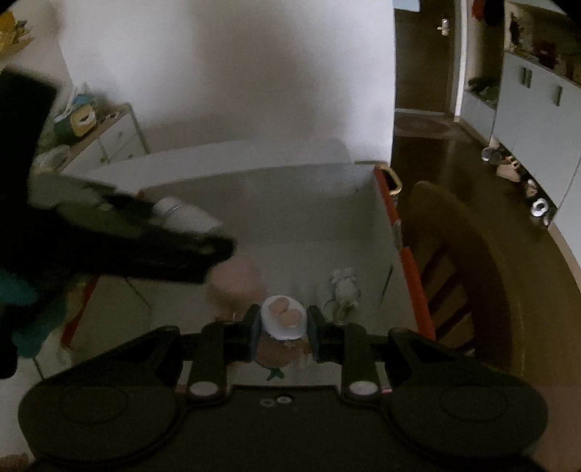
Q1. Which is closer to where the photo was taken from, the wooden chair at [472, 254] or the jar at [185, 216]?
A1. jar

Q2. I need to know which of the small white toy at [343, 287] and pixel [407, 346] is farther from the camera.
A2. small white toy at [343, 287]

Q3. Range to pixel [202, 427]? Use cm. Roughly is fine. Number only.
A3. 4

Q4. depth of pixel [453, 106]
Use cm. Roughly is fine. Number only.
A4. 214

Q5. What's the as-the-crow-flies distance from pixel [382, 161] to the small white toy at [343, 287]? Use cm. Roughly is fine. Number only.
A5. 120

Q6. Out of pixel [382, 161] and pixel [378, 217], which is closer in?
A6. pixel [378, 217]

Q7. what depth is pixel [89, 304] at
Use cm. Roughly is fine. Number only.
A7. 20

